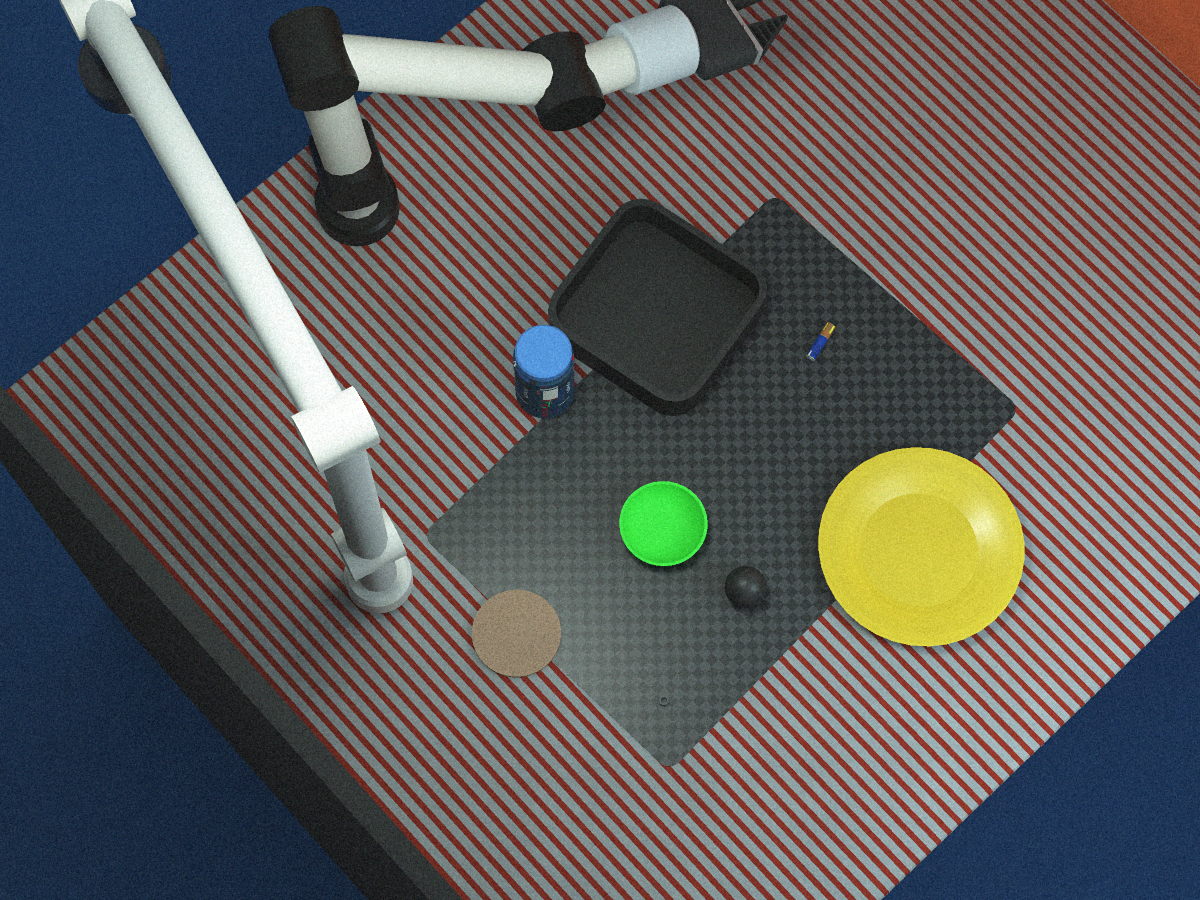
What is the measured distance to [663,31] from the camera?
2427 mm

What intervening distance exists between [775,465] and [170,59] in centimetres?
145.4

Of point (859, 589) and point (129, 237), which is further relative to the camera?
point (129, 237)

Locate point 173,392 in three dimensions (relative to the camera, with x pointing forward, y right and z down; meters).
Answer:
(2.588, -0.449, -0.061)

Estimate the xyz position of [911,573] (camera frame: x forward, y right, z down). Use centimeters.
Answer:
(252.9, 32.1, 12.7)

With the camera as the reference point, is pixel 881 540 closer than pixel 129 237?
Yes

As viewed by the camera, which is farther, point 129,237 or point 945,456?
point 129,237

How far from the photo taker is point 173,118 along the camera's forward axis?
2.174 meters

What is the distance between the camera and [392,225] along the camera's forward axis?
2.637 m

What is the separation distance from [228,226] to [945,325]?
85.5 centimetres

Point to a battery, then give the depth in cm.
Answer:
(820,341), 260.0 cm

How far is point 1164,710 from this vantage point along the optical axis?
10.921 ft

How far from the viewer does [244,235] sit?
2.114m

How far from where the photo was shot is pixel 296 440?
101.30 inches

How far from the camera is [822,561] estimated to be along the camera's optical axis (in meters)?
2.517

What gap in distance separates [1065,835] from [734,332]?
1.069 meters

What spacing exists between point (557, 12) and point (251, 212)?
0.409 metres

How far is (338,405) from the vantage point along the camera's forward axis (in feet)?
6.627

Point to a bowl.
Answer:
(663, 523)
